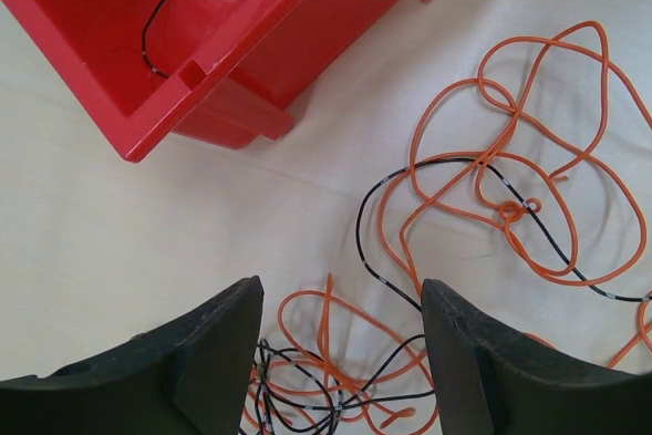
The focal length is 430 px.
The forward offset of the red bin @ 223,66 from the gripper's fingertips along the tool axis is 4.1 centimetres.
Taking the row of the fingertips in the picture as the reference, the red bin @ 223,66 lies above it.
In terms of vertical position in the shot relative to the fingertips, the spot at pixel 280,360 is further down.
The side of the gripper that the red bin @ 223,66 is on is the left.
